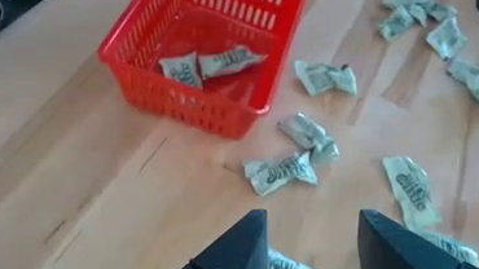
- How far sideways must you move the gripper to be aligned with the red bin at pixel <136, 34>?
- Left by 11.4 cm
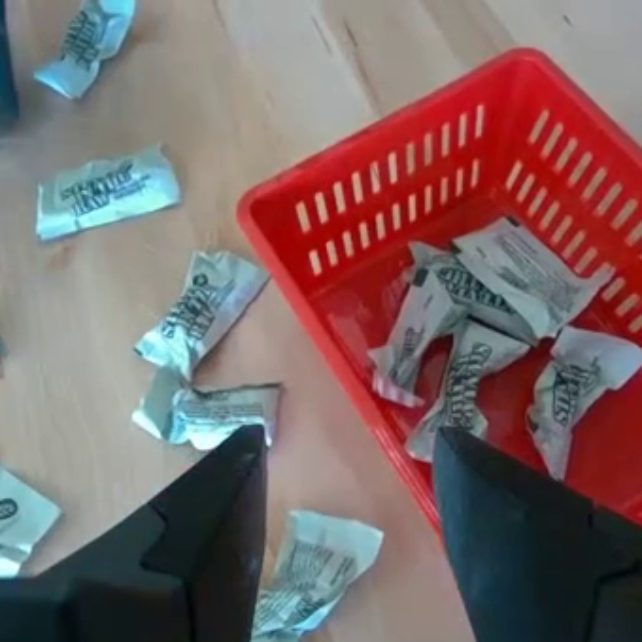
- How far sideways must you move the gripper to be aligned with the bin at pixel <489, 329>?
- Right by 5.8 cm
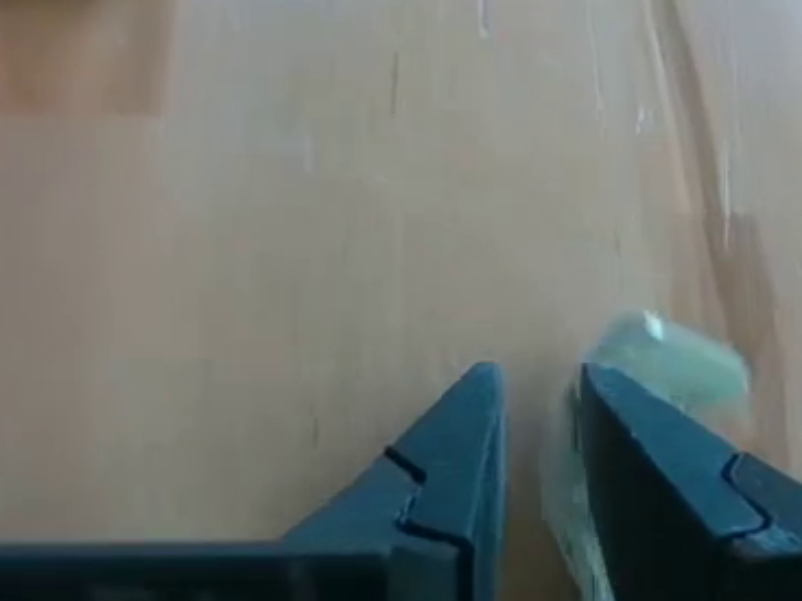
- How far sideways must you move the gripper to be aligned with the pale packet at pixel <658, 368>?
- Right by 1.8 cm
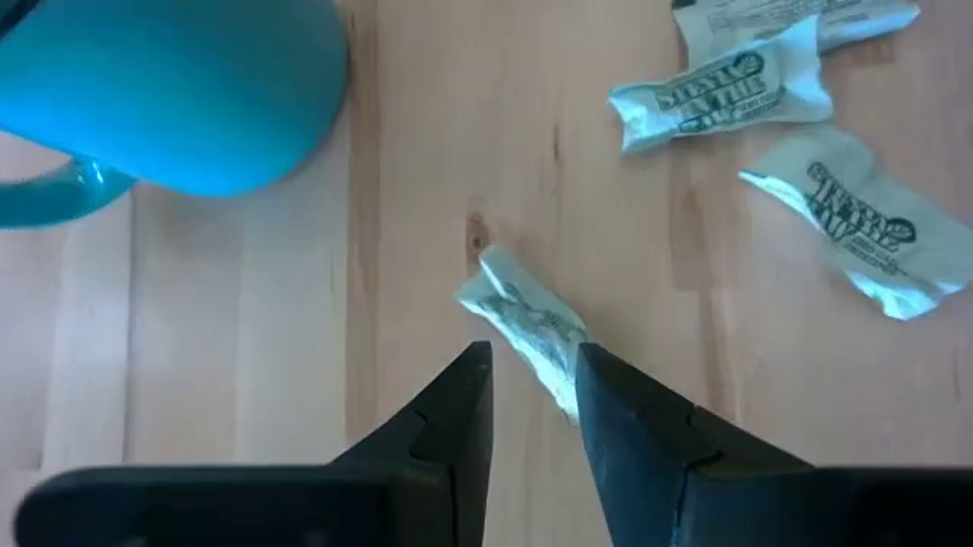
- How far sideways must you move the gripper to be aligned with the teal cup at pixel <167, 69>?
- Left by 8.9 cm
